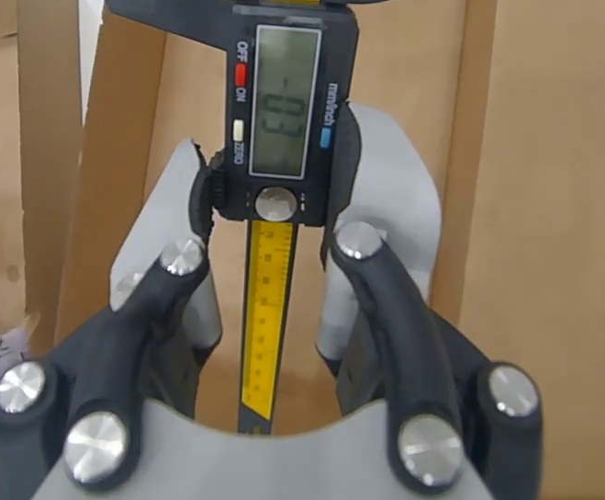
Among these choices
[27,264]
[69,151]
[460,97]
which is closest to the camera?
[460,97]

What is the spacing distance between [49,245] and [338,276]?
259mm

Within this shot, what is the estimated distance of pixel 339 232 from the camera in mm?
91

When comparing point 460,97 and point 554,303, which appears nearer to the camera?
point 554,303

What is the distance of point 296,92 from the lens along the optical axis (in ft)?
0.348

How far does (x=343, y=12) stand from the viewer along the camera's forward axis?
0.098 m

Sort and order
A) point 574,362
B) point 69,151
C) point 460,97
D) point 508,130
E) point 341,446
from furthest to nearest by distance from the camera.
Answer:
point 69,151
point 460,97
point 574,362
point 508,130
point 341,446

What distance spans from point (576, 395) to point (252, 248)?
0.175m

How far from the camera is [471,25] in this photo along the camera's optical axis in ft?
0.754

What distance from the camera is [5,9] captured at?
279 mm

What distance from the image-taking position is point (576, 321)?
213 millimetres

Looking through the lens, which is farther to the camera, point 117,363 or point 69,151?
point 69,151

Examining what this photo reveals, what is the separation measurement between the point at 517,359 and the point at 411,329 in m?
0.160

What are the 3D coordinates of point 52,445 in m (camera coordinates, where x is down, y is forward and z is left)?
(0.029, 0.069, 0.037)

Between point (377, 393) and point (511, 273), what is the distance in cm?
15.3

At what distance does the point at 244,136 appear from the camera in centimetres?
11.2

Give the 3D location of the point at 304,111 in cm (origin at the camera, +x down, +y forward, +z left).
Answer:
(-3.5, 10.9, -0.1)

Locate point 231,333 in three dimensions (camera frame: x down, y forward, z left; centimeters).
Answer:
(5.4, 30.5, 4.6)

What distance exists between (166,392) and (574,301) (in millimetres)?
195

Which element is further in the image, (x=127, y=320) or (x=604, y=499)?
(x=604, y=499)

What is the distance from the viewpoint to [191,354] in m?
0.094

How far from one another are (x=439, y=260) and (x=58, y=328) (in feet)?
0.728

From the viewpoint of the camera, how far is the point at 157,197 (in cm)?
10.4
